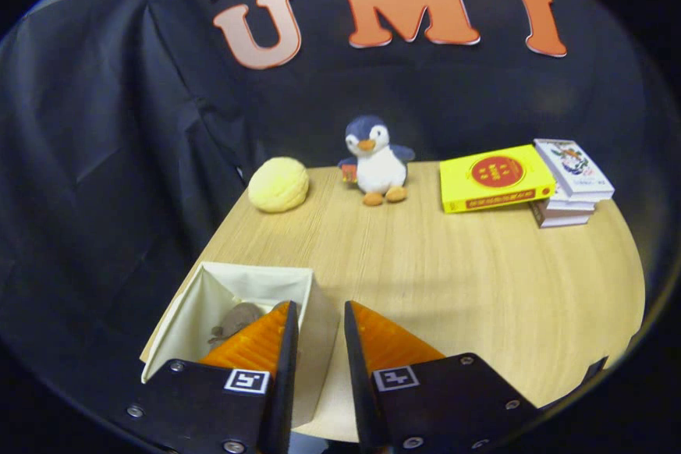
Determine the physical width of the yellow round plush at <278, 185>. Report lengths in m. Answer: My estimate is 0.16 metres.
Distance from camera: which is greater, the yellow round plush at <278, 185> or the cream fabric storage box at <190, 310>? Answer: The yellow round plush is the more distant one.
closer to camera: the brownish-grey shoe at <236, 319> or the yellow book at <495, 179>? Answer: The brownish-grey shoe is the nearer one.
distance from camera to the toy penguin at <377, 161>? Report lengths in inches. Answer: The depth is 23 inches.
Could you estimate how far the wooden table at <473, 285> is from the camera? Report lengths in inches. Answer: Its depth is about 15 inches.
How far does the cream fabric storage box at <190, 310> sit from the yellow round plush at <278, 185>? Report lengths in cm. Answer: roughly 41 centimetres
